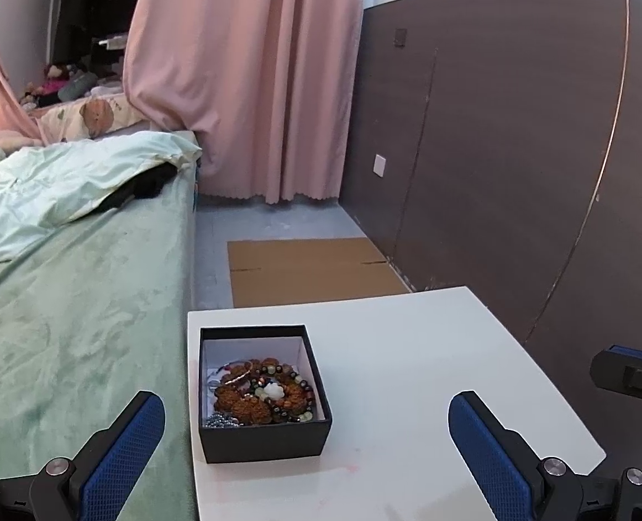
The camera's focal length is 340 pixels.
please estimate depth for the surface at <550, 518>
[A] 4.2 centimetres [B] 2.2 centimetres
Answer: [A] 4.2 centimetres
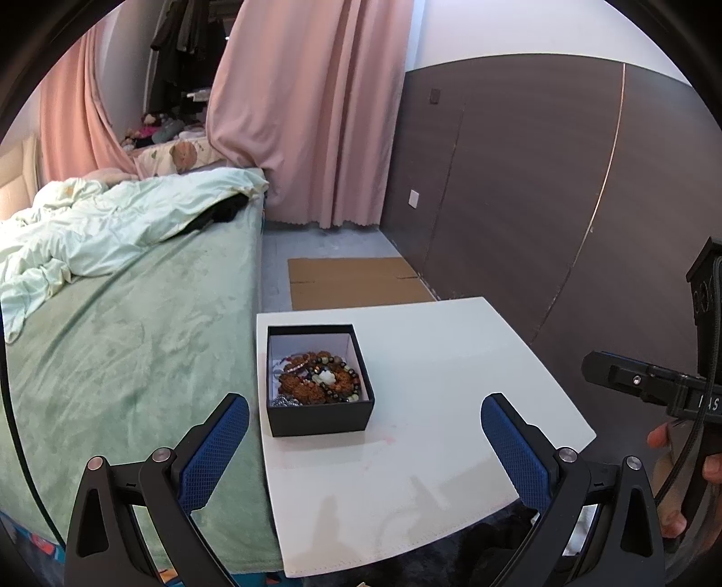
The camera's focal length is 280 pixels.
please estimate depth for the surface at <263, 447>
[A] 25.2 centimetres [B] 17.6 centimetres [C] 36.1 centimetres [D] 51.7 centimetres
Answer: [A] 25.2 centimetres
